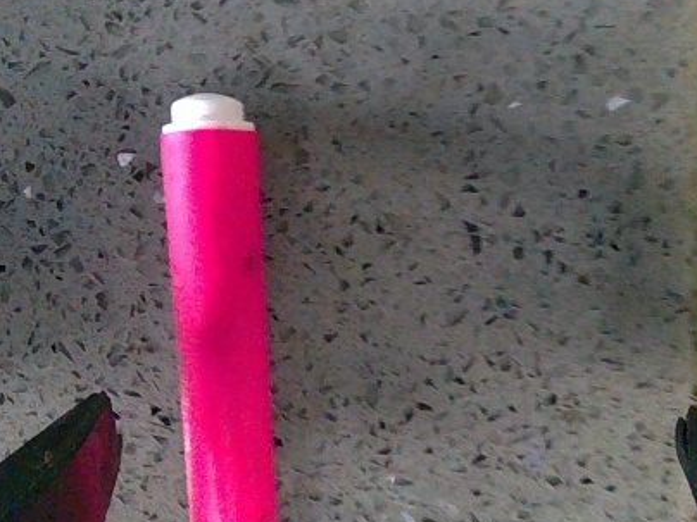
- Give me the depth of point (345, 300).
- ~12.3cm
- the depth at point (485, 155)?
- ~12.0cm
- quick q: point (282, 498) under 20cm from the cam?
- yes
- Give the depth of point (218, 436) relative to the camera.
- ~11.3cm
